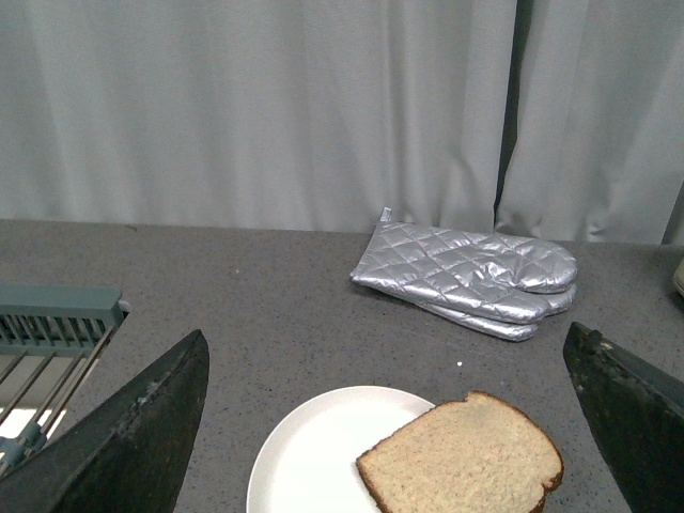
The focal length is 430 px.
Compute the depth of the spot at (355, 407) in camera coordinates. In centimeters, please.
The spot at (355, 407) sits about 38.5 cm away.
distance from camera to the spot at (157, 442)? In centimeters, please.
That's 7.6 cm.
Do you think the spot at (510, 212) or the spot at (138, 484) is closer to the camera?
The spot at (138, 484) is the nearer one.
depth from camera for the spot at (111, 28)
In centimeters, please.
Around 51.7 cm.
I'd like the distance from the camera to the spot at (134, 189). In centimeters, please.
Roughly 63.6 cm from the viewpoint.
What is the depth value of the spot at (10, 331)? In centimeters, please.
49.9 cm from the camera.
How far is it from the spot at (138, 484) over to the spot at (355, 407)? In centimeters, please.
It's about 33.1 cm.
